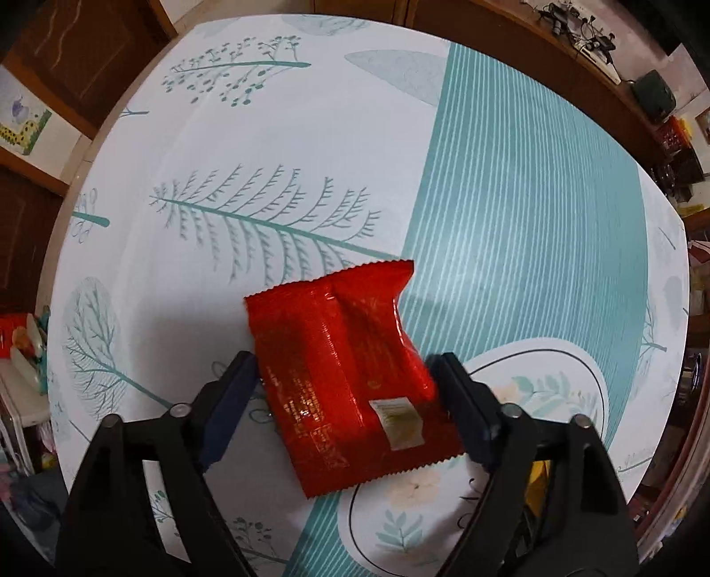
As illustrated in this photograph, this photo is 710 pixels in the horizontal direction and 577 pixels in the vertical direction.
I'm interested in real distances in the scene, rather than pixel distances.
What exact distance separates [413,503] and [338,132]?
22.6 centimetres

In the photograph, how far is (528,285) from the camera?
135 mm

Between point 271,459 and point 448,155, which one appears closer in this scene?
point 271,459

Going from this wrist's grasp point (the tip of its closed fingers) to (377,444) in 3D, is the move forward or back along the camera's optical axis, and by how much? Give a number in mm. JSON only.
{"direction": "back", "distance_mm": 21}

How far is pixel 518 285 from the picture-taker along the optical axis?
0.135 m

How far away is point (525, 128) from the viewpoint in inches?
5.93

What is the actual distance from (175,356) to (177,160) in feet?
0.417

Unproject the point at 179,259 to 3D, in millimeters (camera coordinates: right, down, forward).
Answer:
(-98, -12, 136)

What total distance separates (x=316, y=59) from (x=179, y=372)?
0.234 m

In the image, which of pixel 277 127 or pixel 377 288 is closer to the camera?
pixel 377 288

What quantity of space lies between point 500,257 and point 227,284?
15.0cm

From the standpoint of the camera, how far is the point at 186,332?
13.1cm

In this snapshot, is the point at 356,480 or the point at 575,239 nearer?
the point at 356,480

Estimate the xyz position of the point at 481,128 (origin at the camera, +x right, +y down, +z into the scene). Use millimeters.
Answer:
(90, -103, 149)

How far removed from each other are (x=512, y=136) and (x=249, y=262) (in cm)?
19.2

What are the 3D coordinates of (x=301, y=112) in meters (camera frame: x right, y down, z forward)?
(-0.030, -0.107, 0.149)

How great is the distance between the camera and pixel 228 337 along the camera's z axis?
0.428 feet

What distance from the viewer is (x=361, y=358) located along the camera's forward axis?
0.384 ft

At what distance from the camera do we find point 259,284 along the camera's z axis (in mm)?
134

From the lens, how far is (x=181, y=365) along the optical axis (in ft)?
0.420

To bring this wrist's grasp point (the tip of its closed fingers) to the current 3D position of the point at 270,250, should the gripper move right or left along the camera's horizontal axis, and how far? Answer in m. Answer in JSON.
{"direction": "left", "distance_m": 0.040}

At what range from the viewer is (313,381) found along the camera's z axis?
0.381ft

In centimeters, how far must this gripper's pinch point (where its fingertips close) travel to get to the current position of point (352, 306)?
2.6

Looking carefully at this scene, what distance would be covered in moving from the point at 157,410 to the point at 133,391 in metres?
0.023

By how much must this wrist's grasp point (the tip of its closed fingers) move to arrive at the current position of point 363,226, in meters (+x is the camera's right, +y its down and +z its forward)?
(0.008, -0.063, 0.008)
